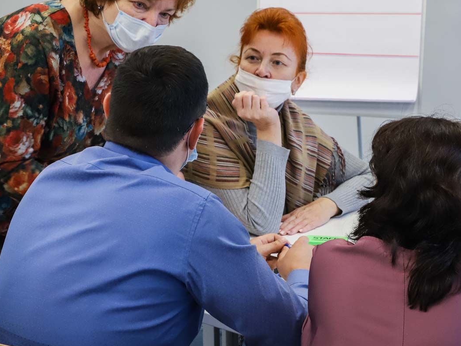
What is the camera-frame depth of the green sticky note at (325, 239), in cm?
182.1
